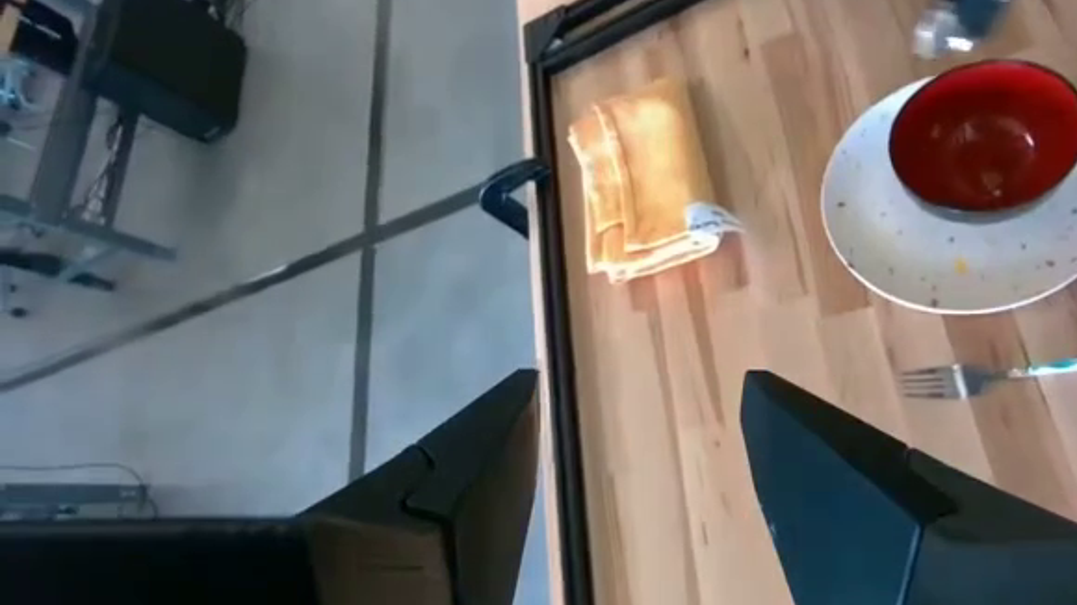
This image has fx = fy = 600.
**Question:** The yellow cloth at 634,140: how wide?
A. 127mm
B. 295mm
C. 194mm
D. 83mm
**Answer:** A.

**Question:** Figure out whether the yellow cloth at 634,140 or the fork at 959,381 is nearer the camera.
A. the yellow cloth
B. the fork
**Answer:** B.

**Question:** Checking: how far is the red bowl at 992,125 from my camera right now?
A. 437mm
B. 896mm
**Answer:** A.

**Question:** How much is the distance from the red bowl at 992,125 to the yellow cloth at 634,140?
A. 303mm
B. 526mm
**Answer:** A.

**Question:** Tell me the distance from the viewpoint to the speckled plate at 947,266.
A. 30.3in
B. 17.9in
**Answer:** B.

